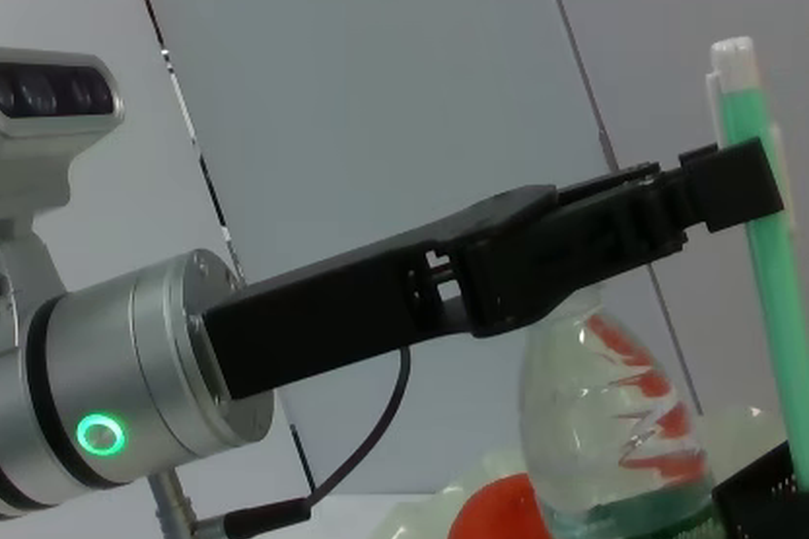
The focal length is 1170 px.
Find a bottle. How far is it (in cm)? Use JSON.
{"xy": [611, 450], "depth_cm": 38.5}
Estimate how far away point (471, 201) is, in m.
0.750
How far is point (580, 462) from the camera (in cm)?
38.9
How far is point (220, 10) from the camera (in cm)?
90.6
